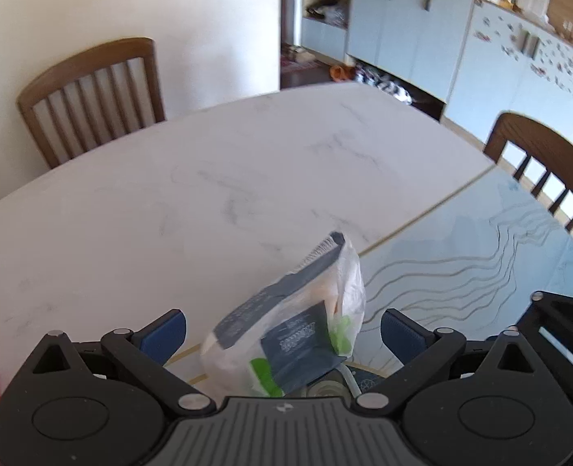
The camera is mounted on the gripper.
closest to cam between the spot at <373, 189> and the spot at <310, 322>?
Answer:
The spot at <310, 322>.
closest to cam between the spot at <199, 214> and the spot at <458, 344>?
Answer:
The spot at <458, 344>.
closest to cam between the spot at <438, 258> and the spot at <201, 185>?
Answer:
The spot at <438, 258>.
